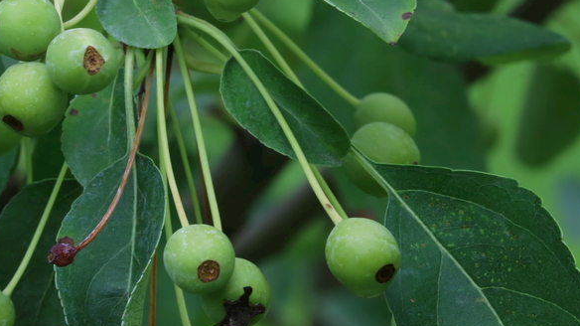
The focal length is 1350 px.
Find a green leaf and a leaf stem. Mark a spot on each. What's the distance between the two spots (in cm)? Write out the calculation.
Green leaf: at (112, 272), depth ≈ 18.9 cm
Leaf stem: at (271, 107), depth ≈ 19.1 cm
Difference in the image plane ≈ 3.2 cm
Depth difference = 19.1 − 18.9 = 0.2 cm
Distance = √(difference in the image plane² + depth difference²) = √(3.2² + 0.2²) = 3.2 cm
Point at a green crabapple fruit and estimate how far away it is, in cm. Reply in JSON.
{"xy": [362, 255], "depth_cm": 18.2}
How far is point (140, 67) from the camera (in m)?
0.197
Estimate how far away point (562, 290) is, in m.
0.192
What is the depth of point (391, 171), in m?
0.203
